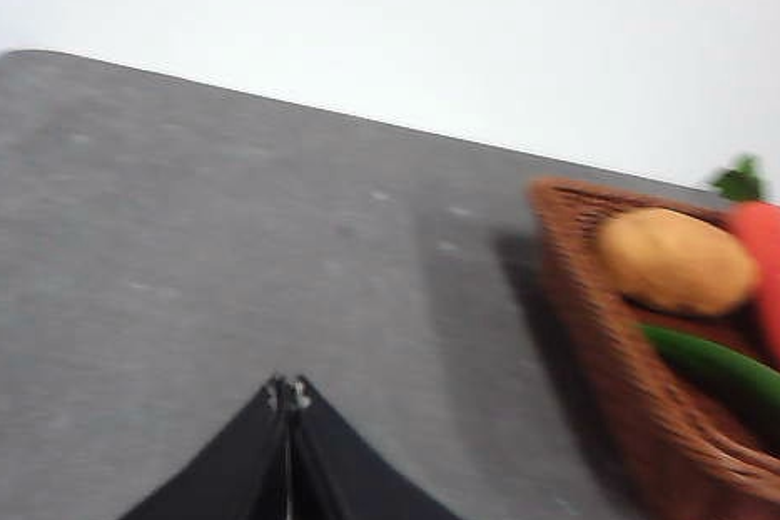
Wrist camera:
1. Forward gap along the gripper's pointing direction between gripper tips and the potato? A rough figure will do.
311 millimeters.
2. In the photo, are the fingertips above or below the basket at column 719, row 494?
In the photo, the fingertips are above the basket at column 719, row 494.
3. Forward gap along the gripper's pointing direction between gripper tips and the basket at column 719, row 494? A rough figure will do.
119 millimeters.
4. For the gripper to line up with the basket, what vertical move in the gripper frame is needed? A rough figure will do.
Just 113 millimeters down.
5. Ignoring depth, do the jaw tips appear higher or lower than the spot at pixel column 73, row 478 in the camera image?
The jaw tips are higher in the camera image.
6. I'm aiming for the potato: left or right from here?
Right, as far as I can tell.
